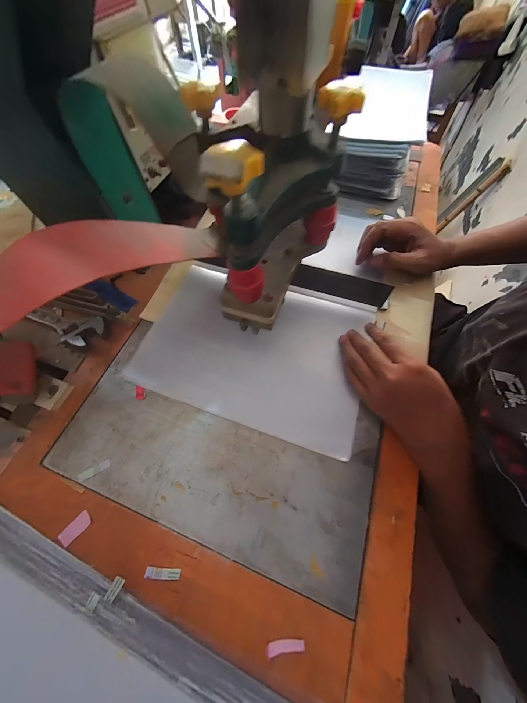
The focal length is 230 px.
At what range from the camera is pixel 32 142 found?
0.321 meters

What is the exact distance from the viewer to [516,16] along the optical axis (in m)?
1.324

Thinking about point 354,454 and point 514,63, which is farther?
point 514,63

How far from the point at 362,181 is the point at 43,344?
66.6 centimetres

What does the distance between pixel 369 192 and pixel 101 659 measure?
0.817 meters

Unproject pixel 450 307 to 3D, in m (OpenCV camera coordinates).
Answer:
(0.411, -0.097, 0.497)

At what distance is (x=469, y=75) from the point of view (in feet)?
4.827

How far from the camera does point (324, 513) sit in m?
0.261

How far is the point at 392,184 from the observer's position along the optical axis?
468mm

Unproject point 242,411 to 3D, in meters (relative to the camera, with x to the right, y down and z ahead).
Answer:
(-0.029, 0.083, 0.308)

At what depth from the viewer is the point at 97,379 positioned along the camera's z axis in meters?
0.339

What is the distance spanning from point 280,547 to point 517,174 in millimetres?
1675

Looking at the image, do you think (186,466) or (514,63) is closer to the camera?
(186,466)

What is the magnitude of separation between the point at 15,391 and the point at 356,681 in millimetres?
475

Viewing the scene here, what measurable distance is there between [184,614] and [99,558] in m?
0.108

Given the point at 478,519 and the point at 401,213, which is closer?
the point at 478,519

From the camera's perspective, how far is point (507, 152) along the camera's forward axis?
104.4 centimetres

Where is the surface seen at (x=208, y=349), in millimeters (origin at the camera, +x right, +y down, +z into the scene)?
(-84, -4, 344)

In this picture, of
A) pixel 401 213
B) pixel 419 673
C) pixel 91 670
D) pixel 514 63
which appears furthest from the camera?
pixel 514 63

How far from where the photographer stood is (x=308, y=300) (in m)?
0.382

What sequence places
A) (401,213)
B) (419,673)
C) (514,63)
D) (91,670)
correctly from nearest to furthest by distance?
(91,670) < (401,213) < (419,673) < (514,63)

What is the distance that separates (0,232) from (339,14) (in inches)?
27.67

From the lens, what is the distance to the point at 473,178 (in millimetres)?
1330
